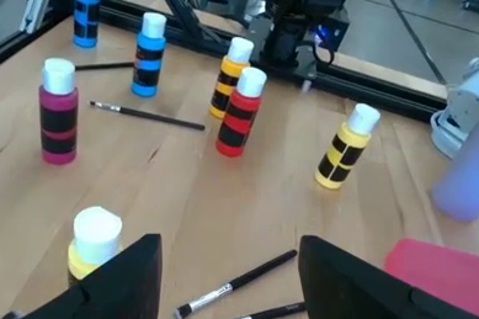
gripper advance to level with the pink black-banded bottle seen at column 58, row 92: 256 millimetres
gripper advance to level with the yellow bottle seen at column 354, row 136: 312 millimetres
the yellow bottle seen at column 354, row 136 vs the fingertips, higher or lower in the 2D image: higher
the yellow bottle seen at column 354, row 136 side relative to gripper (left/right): right
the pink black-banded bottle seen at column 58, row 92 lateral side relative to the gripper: left
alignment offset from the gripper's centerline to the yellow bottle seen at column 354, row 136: right: 152 millimetres, down: 44 millimetres
